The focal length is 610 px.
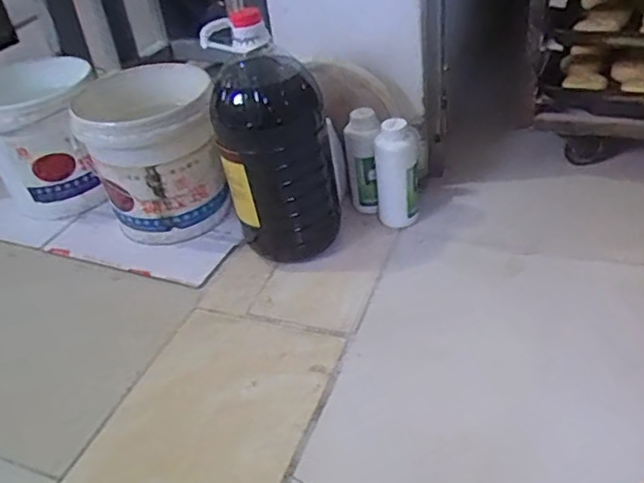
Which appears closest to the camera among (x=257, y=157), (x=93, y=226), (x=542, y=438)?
(x=542, y=438)

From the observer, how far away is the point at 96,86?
1119mm

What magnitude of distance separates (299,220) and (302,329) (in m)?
0.185

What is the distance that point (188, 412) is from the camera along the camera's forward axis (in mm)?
840

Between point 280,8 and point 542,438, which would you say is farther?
point 280,8

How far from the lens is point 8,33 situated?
67.63 inches

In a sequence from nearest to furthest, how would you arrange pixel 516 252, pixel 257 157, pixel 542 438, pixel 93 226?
pixel 542 438 < pixel 257 157 < pixel 516 252 < pixel 93 226

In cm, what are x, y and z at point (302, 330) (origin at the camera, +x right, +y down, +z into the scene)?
(-3.1, 13.8, 93.9)

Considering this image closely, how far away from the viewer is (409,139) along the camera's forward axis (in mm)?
1022

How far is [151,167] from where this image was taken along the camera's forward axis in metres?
1.041

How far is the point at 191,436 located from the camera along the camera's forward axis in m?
0.816

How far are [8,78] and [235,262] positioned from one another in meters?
0.549

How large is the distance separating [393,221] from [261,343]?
1.101 ft

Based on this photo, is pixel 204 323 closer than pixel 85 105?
Yes

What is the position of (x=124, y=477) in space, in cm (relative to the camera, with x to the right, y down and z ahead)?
(-25.0, 29.9, 76.7)

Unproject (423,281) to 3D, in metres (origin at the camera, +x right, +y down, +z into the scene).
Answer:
(0.168, 0.066, 1.001)

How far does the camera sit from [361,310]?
0.955 m

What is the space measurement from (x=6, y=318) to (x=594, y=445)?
930mm

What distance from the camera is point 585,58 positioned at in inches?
43.88

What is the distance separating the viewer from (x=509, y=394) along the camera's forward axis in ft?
2.699

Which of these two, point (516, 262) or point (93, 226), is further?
point (93, 226)

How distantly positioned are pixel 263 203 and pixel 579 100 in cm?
59.3

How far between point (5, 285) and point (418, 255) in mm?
726
